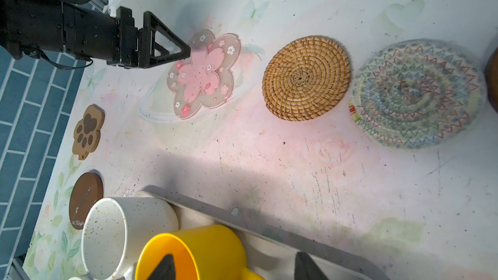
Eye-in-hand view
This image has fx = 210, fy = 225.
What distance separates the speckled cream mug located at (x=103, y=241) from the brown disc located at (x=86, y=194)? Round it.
21 cm.
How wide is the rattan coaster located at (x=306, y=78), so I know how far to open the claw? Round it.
11 cm.
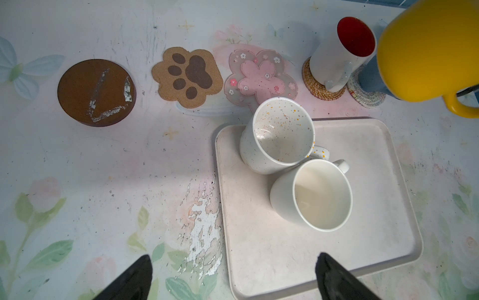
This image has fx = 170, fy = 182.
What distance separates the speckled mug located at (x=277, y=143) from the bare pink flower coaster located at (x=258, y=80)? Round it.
13 cm.
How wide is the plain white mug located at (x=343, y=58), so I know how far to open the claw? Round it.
8 cm.
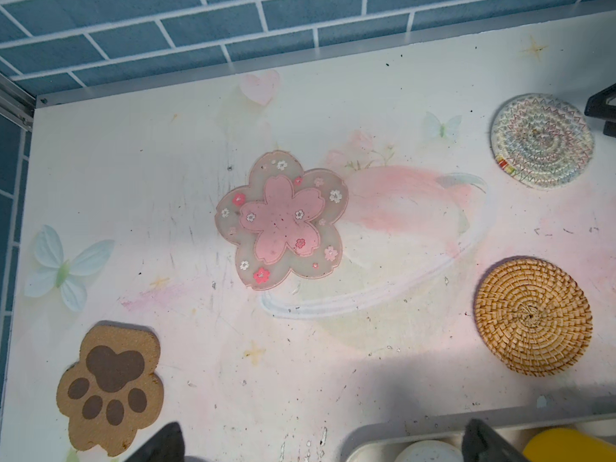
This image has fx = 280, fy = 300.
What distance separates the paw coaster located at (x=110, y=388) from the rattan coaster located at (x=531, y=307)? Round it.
45 cm.
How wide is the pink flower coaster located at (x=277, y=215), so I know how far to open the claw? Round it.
15 cm.
